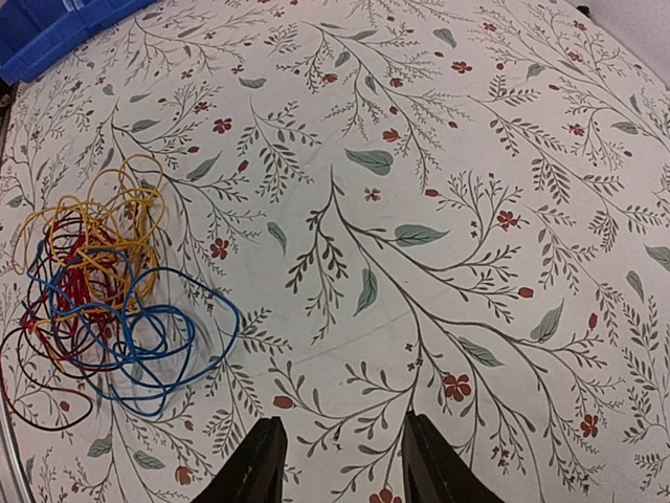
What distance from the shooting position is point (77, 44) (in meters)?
0.361

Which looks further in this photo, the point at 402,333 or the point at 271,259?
the point at 271,259

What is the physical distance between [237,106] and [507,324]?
24.9 centimetres

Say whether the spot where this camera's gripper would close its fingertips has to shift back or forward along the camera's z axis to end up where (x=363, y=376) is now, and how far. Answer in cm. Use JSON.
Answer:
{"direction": "forward", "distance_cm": 8.9}

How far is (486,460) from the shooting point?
0.515 feet

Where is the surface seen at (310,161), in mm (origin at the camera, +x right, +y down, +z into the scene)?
(-18, -59, 236)

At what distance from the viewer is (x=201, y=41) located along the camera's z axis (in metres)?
0.311

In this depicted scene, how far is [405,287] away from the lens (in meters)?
0.198

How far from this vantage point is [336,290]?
0.201 meters

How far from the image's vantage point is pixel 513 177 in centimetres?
21.6

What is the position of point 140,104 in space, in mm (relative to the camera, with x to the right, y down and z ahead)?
(-185, -137, 285)

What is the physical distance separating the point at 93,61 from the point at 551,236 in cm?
52.1

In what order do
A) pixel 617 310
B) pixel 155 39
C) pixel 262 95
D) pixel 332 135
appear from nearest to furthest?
pixel 617 310, pixel 332 135, pixel 262 95, pixel 155 39

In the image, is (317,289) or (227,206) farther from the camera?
(227,206)

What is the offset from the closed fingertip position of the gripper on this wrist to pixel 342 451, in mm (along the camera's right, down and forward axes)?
(2, 54, 75)

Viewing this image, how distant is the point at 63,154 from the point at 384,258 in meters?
0.327

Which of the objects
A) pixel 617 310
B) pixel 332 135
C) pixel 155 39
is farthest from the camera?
pixel 155 39

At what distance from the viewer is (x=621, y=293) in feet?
0.588

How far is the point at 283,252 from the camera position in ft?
0.700

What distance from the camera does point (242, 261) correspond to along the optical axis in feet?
0.701

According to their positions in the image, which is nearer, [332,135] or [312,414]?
[312,414]

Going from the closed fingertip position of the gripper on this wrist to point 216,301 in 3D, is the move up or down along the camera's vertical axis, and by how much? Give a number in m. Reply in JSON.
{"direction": "up", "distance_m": 0.021}

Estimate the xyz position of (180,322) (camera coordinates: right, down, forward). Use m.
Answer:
(-0.096, 0.045, 0.203)

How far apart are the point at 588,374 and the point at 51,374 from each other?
364mm

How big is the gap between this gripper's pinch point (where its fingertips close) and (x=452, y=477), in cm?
4.0

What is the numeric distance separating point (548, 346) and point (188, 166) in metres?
0.269
